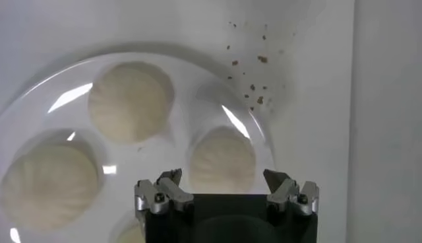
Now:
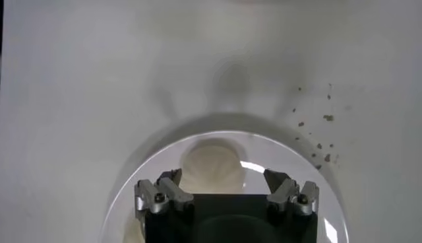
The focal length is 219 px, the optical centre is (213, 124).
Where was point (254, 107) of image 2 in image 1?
[187, 39]
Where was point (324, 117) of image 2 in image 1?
[259, 58]
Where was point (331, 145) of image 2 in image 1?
[264, 87]
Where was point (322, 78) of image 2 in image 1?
[259, 18]
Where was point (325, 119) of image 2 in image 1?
[259, 61]
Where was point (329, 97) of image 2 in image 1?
[264, 37]
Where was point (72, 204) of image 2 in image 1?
out of view
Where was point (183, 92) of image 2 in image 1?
[105, 10]
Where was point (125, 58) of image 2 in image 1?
out of view
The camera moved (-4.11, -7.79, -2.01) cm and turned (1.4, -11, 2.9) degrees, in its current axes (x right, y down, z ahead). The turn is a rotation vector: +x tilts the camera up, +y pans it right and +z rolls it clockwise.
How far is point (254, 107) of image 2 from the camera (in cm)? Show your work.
In image 1: (187, 39)
Lens distortion: small
Without the rotation = (187, 39) rotated by (-1.4, 11, -2.9) degrees = (225, 46)
Parallax in y = 46 - 107 = -61 px
Pixels from centre = 46 - 124 = -78 px
Depth = (focal length × move down - pixels from centre × move ahead) / parallax = (219 × (-7.79) - (-78) × (-2.01)) / (-61) = (-1706.01 - 156.78) / (-61) = -1862.79 / (-61) = 30.5 cm
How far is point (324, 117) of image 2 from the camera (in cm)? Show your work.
In image 1: (259, 58)
Lens distortion: small
Without the rotation = (259, 58) rotated by (-1.4, 11, -2.9) degrees = (301, 57)
Parallax in y = 57 - 117 = -60 px
Pixels from centre = 57 - 124 = -67 px
Depth = (focal length × move down - pixels from centre × move ahead) / parallax = (219 × (-7.79) - (-67) × (-2.01)) / (-60) = (-1706.01 - 134.67) / (-60) = -1840.68 / (-60) = 30.7 cm
